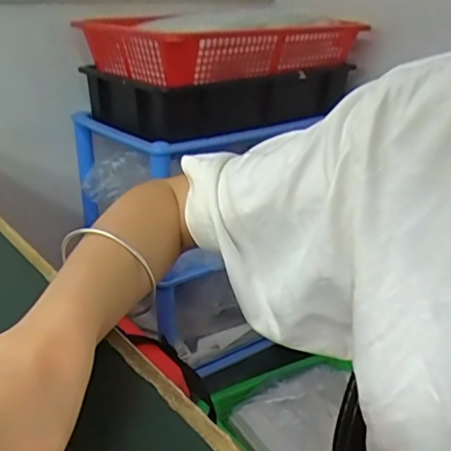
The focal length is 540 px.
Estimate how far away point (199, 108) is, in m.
0.855
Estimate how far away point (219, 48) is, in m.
0.831
